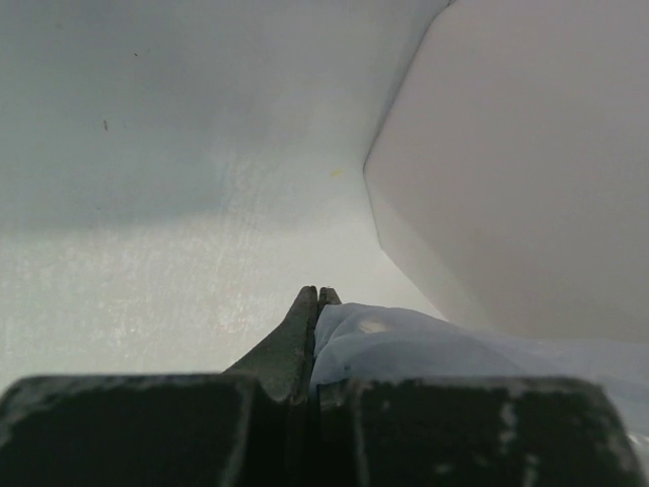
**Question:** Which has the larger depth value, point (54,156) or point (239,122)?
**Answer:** I'd go with point (239,122).

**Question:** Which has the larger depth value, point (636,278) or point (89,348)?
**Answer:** I'd go with point (89,348).

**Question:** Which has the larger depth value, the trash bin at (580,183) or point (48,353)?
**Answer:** I'd go with point (48,353).

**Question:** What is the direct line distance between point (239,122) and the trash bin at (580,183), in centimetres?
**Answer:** I get 9.9cm.

